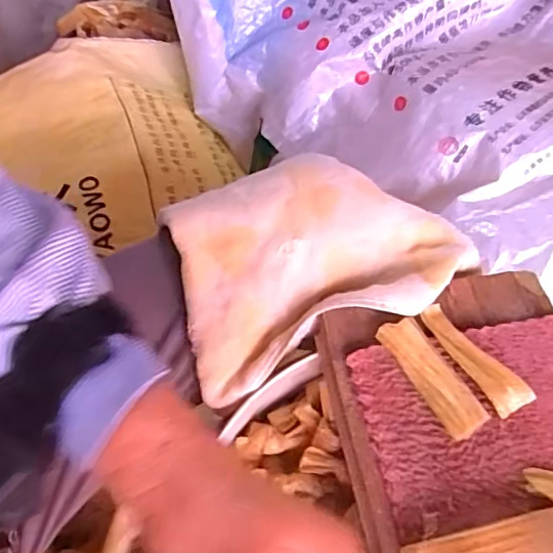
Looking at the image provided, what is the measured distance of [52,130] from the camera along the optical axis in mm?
659

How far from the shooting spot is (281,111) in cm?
69.6

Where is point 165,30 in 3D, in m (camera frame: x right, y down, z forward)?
(-0.165, -0.363, 0.816)

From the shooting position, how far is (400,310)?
380 mm

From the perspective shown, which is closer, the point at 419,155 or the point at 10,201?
the point at 10,201

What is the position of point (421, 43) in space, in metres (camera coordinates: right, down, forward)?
(0.165, -0.271, 0.668)

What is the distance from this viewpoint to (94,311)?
25.6 cm

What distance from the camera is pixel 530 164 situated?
0.563 m

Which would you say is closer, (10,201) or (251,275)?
(10,201)

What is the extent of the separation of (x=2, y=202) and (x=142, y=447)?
0.138 meters

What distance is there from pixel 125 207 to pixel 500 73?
427 mm

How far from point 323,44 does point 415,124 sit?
144mm

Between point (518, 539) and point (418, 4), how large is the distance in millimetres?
534

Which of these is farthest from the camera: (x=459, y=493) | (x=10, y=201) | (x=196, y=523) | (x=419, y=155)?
(x=419, y=155)

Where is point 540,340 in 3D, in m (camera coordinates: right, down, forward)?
(0.170, 0.040, 0.399)

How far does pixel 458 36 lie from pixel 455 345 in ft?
1.495

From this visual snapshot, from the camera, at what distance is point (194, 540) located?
0.213 m

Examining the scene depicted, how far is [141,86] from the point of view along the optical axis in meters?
0.706

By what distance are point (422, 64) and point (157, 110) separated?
319 mm

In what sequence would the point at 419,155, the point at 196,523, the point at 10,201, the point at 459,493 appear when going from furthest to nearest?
1. the point at 419,155
2. the point at 459,493
3. the point at 10,201
4. the point at 196,523

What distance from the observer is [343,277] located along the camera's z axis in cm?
39.2

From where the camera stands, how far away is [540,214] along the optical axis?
546 mm
